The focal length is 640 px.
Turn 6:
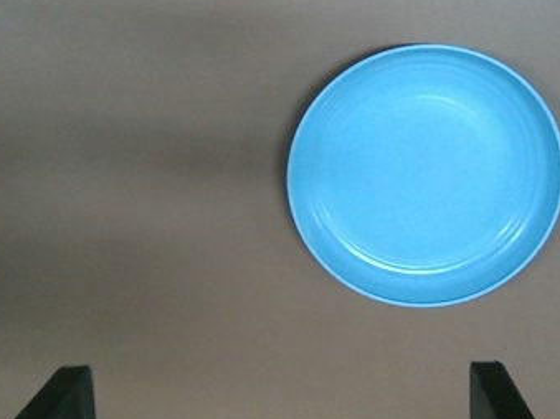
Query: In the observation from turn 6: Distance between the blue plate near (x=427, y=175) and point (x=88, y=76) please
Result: Just about 0.260 metres.
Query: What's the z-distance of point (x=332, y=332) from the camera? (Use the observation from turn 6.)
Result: Its depth is about 0.527 metres.
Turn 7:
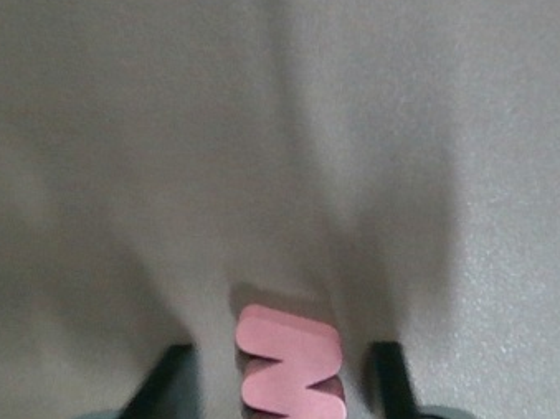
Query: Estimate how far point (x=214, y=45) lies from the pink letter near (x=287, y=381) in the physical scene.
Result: Around 0.081 metres.
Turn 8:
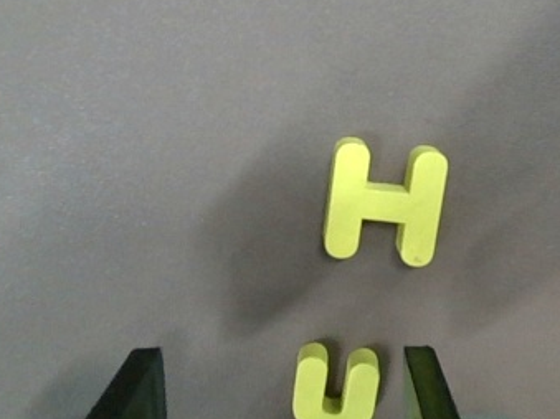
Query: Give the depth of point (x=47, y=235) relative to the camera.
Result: The depth is 0.185 metres.
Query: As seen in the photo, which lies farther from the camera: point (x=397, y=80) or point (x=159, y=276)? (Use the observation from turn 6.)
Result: I think point (x=159, y=276).
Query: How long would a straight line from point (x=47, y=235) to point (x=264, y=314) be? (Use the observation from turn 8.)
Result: Looks like 0.065 metres.
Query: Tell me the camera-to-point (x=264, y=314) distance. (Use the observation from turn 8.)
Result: The camera is 0.189 metres from point (x=264, y=314).
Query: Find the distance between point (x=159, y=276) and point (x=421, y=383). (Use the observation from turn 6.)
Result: Roughly 0.231 metres in a straight line.
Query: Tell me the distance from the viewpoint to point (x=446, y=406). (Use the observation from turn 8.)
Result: 0.129 metres.
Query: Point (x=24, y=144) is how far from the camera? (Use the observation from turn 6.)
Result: I'd estimate 0.497 metres.
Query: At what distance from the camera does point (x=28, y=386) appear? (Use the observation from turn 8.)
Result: Close to 0.200 metres.
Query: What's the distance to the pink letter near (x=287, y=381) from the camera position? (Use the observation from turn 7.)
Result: Maybe 0.157 metres.
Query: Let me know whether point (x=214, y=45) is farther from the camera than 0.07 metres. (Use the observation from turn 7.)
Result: yep
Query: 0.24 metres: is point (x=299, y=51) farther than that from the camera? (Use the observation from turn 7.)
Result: nope
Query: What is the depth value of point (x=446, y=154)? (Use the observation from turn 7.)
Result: Roughly 0.147 metres.
